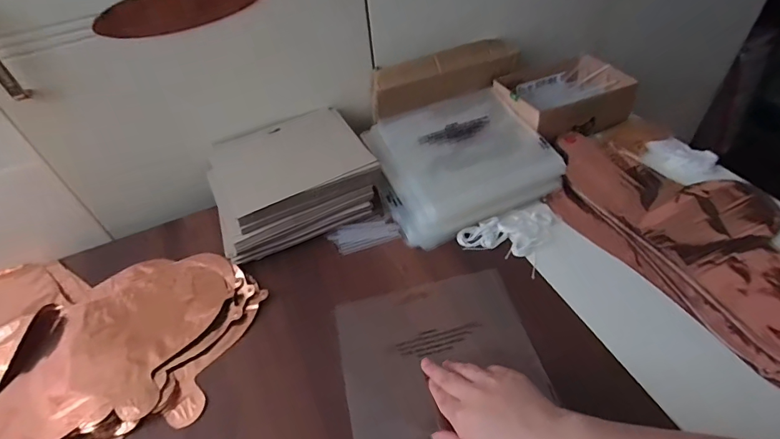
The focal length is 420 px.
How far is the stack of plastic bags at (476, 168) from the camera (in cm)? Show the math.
Edges: (393, 218), (549, 144)
Actual size: about 25.0 cm
Size in pixels = sqrt((549 - 393)^2 + (218 - 144)^2) = 173 px
Distance = focal length * actual size / size in pixels = 420 * 25.0 / 173 = 60.7 cm
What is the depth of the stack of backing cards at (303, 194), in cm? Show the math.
Edges: (217, 212), (376, 158)
Actual size: about 23.5 cm
Size in pixels = sqrt((376 - 217)^2 + (212 - 158)^2) = 168 px
Distance = focal length * actual size / size in pixels = 420 * 23.5 / 168 = 58.8 cm
